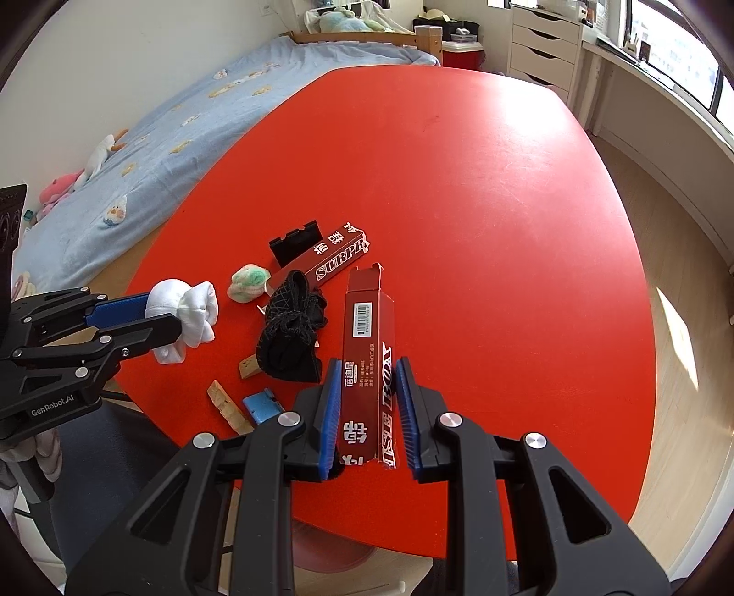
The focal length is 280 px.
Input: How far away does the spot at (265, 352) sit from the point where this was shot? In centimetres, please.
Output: 14.5 centimetres.
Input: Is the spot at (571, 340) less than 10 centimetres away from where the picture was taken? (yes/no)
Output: No.
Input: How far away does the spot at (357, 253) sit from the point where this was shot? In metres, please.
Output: 0.208 metres.
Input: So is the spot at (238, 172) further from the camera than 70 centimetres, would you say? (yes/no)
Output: No.
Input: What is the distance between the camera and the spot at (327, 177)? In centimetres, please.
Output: 26.8 centimetres.
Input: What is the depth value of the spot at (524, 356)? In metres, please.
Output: 0.156 metres.
